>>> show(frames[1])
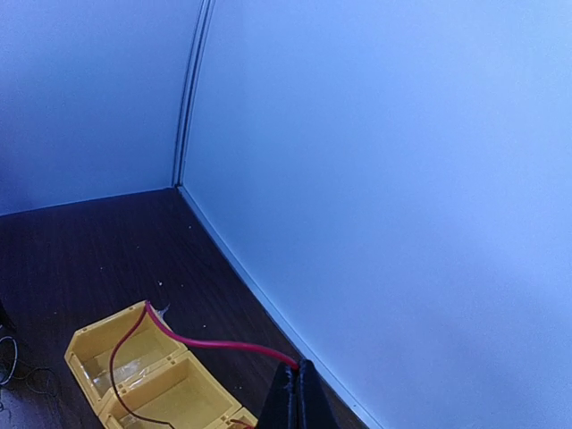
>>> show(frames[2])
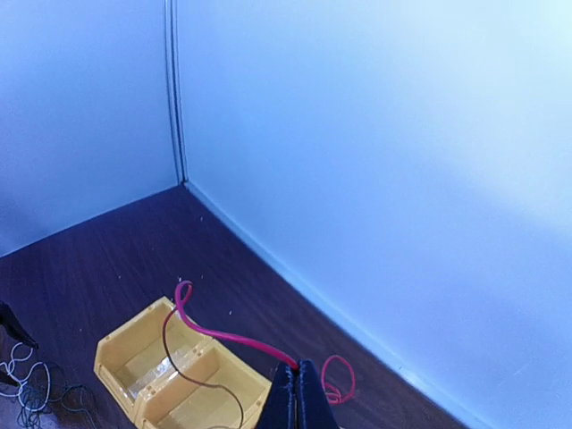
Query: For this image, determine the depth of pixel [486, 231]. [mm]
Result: 304
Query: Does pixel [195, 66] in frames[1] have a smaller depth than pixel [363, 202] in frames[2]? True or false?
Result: False.
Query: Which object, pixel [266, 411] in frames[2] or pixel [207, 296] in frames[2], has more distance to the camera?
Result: pixel [207, 296] in frames[2]
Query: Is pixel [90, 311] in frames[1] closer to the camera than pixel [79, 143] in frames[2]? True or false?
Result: True.
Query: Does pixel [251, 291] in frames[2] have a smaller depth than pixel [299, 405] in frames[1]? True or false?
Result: False.
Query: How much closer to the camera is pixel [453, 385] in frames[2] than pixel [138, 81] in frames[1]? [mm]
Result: 302
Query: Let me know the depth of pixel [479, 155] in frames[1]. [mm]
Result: 301
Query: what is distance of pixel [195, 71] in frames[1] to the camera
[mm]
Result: 769
